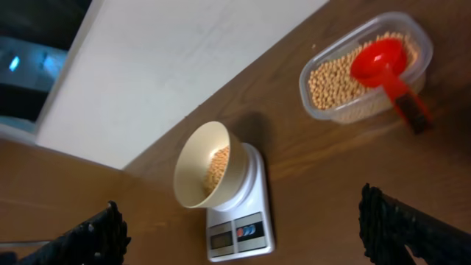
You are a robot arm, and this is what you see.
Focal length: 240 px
[INFO] tool tip to the container at 372,103 along axis: 22 centimetres.
[INFO] gripper tip distance to the scoop at 378,65: 31 centimetres.
[INFO] forward reach from the fingertips to the scale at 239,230: 24 centimetres.
[INFO] the container at 372,103 L-R distance from jaws: 18 centimetres right.
